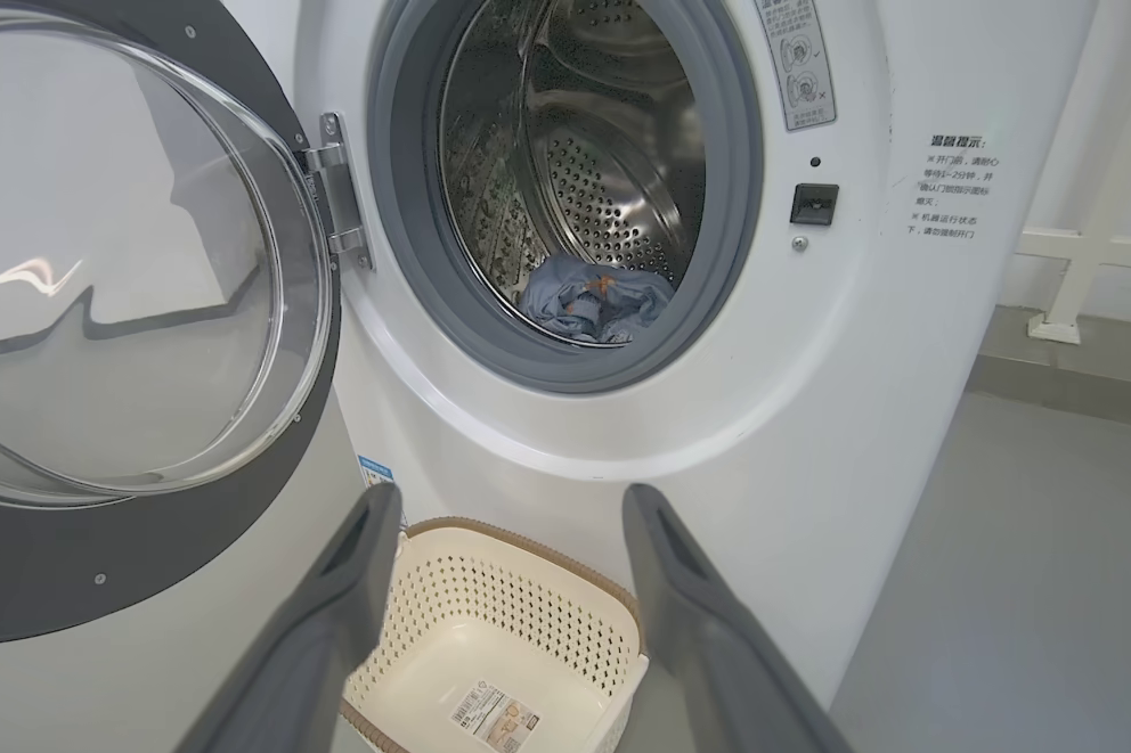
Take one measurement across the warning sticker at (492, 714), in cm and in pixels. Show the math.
True size ≈ 6.9 cm
Edge pixels: (465, 696), (526, 738)
Size in the image = sqrt((526 - 465)^2 + (738 - 696)^2) = 74 px
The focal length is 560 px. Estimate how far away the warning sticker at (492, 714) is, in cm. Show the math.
Distance = focal length * true size / size in the image = 560 * 6.9 / 74 = 52.2 cm
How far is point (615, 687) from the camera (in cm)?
49.6
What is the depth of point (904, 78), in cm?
23.4
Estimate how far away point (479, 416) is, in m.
0.549
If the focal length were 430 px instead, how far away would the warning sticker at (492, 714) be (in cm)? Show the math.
Distance = focal length * true size / size in the image = 430 * 6.9 / 74 = 40.1 cm
